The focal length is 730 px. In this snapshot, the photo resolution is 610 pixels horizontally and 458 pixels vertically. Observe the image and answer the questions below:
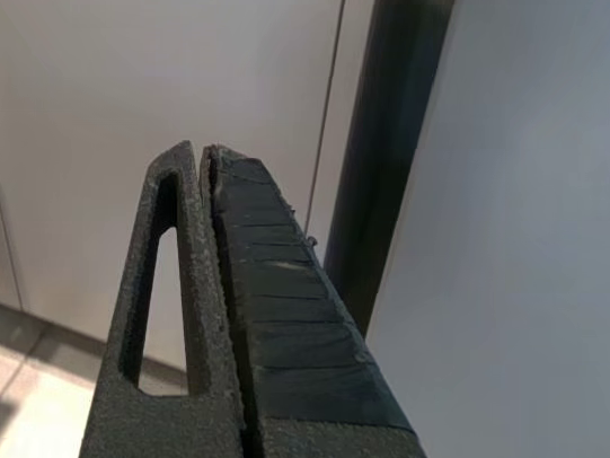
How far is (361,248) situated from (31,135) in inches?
12.39

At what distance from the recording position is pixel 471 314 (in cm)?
53.3

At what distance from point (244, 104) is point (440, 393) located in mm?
270

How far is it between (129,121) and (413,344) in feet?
0.934

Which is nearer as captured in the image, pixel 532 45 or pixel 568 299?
pixel 532 45

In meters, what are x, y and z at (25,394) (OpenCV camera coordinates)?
(-0.364, 0.217, 0.890)

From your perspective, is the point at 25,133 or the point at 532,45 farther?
the point at 25,133

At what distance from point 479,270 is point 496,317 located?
4.2cm

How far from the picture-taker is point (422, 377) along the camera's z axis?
591 mm

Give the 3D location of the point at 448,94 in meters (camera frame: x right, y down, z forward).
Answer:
(0.077, -0.077, 0.431)

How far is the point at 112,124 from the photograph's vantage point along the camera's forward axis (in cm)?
59.5

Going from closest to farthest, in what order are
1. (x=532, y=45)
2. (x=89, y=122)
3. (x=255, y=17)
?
(x=532, y=45), (x=255, y=17), (x=89, y=122)

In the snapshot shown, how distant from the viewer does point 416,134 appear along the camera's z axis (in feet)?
1.545

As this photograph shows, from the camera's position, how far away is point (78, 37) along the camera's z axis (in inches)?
21.46

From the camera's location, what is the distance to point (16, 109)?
24.26 inches

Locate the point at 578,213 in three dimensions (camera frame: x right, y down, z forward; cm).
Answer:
(15.2, -0.9, 45.6)

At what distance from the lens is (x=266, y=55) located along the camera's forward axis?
510 millimetres

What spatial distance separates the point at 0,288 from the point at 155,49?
43.9 cm

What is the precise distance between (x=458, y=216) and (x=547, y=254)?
0.056 metres

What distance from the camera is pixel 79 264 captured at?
734 mm

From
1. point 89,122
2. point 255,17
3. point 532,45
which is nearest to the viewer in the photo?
point 532,45

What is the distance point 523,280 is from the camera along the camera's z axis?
1.640 feet

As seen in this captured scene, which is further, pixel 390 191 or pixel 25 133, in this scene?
pixel 25 133
